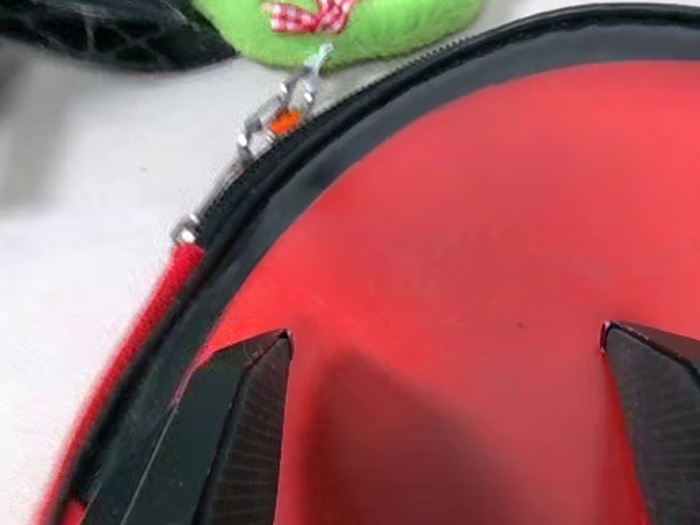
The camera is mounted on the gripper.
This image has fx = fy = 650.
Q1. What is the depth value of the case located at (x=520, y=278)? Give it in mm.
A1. About 116 millimetres.

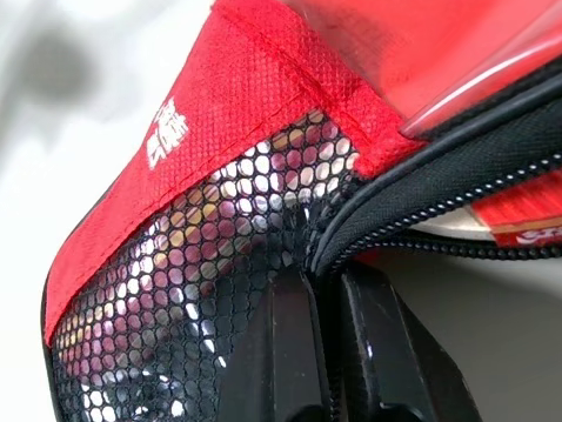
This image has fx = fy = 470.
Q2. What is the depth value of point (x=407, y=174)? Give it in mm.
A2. About 73 millimetres.

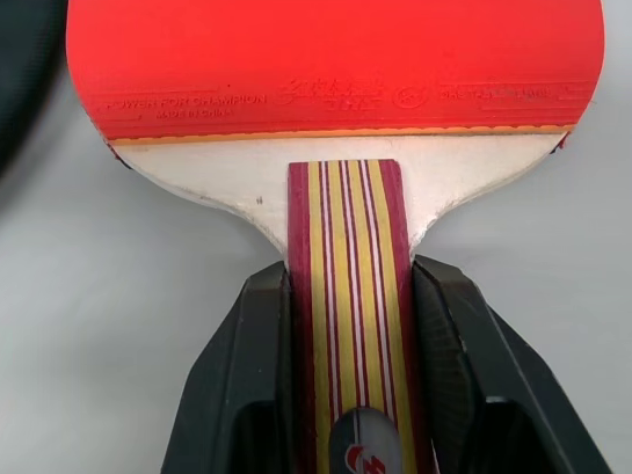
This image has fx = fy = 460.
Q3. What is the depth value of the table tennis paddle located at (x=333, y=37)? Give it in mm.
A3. About 109 millimetres.

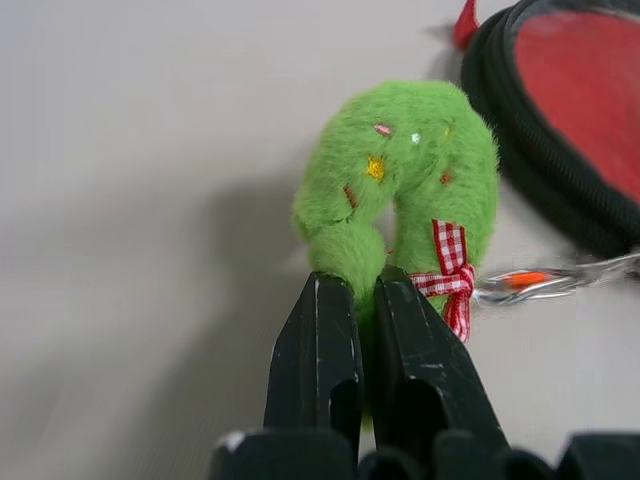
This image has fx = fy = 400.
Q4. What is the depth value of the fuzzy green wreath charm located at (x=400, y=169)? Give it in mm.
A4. About 97 millimetres.

